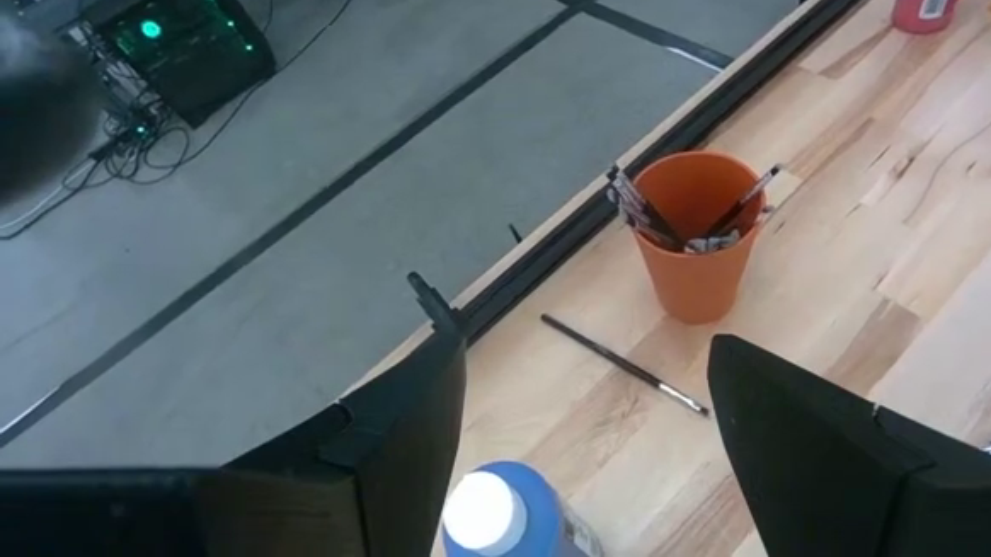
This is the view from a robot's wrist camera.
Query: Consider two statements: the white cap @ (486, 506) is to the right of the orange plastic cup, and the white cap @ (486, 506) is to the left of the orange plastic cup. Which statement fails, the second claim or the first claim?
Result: the first claim
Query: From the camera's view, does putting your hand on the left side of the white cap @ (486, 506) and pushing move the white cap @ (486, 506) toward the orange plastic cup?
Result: yes
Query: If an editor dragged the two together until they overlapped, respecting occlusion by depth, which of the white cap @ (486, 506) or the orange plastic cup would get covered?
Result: the orange plastic cup
